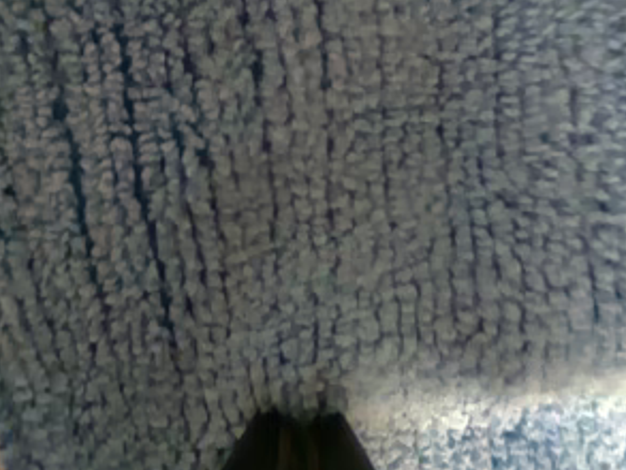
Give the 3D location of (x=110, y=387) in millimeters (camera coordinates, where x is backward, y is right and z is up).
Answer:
(-85, -25, -19)

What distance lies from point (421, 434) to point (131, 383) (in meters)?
0.038

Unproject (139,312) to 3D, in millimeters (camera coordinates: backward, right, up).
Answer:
(-81, -20, -9)

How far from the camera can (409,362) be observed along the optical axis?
0.285 ft

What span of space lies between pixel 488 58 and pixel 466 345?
34 mm

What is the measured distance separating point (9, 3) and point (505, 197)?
0.059 meters

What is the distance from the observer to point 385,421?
0.300ft

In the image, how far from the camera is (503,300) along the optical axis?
85mm

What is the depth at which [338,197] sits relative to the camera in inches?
3.11

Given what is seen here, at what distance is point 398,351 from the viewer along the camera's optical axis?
0.282 ft

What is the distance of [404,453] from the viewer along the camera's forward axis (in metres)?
0.094

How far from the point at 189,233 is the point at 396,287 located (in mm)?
25

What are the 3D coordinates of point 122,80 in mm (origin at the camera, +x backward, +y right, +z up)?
(-73, -20, 17)

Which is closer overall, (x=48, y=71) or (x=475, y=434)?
(x=48, y=71)

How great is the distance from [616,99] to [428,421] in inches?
1.82

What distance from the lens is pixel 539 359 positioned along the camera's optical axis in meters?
0.089

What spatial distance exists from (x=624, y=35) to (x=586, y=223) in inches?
0.87

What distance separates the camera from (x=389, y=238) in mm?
81

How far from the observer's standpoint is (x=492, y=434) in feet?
0.306
